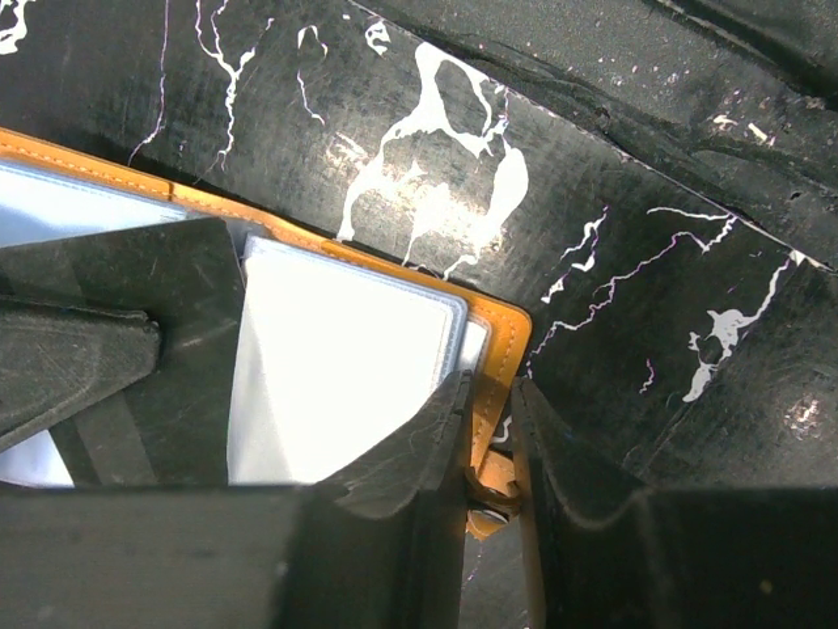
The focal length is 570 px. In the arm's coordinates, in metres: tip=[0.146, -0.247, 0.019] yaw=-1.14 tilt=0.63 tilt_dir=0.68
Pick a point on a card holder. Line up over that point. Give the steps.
Card holder: at (504, 343)
Spot straight below the gripper: (490, 386)
Error right in the picture ≈ 0.003 m
Error up in the picture ≈ 0.012 m
Picture right, in the arm's axes = (cos(yaw), sin(yaw)) = (cos(-1.14), sin(-1.14)) = (0.418, -0.909)
Picture up, in the arm's axes = (-sin(yaw), cos(yaw)) = (0.909, 0.418)
Move = error right × picture right + error up × picture up = 0.003 × (0.418, -0.909) + 0.012 × (0.909, 0.418) = (0.012, 0.002) m
New position = tip + move = (0.146, -0.247) + (0.012, 0.002) = (0.158, -0.245) m
Length of the move = √(0.012² + 0.002²) = 0.012 m
Lined up already (within 0.02 m)? 0.012 < 0.02, so yes
